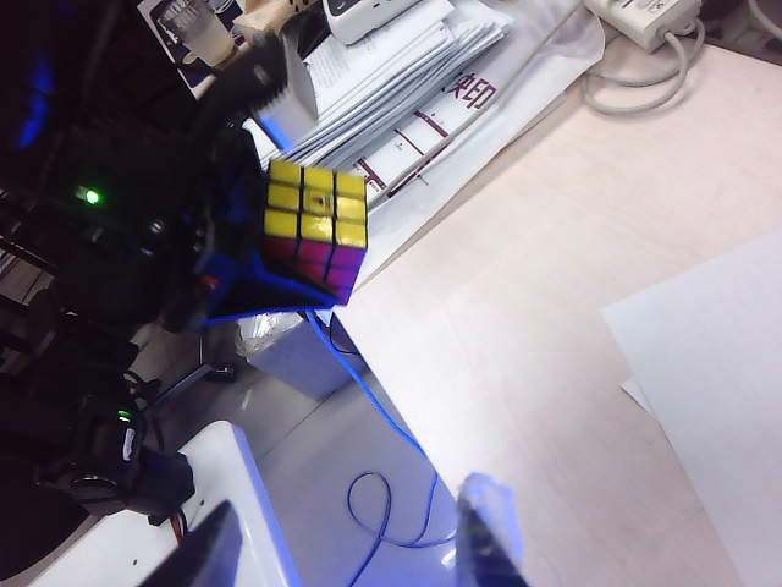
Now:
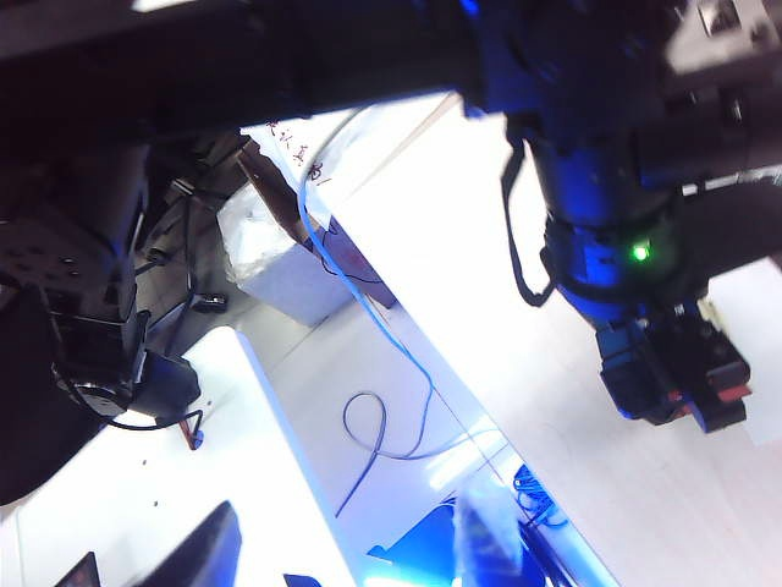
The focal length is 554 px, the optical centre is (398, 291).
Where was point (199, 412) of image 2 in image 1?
[192, 512]
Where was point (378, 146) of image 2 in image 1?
[379, 247]
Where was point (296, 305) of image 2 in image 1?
[304, 379]
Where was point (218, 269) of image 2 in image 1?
[229, 338]
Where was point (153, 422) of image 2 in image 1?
[146, 520]
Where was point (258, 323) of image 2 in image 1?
[266, 395]
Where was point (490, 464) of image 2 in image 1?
hidden
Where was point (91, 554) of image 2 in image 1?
out of view
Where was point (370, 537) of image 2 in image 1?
out of view
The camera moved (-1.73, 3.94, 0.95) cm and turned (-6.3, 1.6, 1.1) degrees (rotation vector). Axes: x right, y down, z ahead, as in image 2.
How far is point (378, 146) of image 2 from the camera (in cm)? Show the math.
Same point in image 1: (379, 247)
Lens distortion: small
Corrected for the turn = (379, 247) rotated by (6.3, -1.6, -1.1) degrees = (362, 185)
Shift in y = 185 - 146 = 39 px
Pixels from centre = 185 - 291 = -106 px
Depth = (focal length · move down - pixels from centre · move ahead) / shift = (554 · 3.94 - (-106) · 0.95) / 39 = (2182.76 - (-100.7)) / 39 = 2283.46 / 39 = 58.6 cm
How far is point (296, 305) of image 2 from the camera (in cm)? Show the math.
Same point in image 1: (304, 379)
Lens distortion: small
Corrected for the turn = (304, 379) rotated by (6.3, -1.6, -1.1) degrees = (290, 320)
Shift in y = 320 - 305 = 15 px
Pixels from centre = 320 - 291 = 29 px
Depth = (focal length · move down - pixels from centre · move ahead) / shift = (554 · 3.94 - 29 · 0.95) / 15 = (2182.76 - 27.55) / 15 = 2155.21 / 15 = 143.7 cm
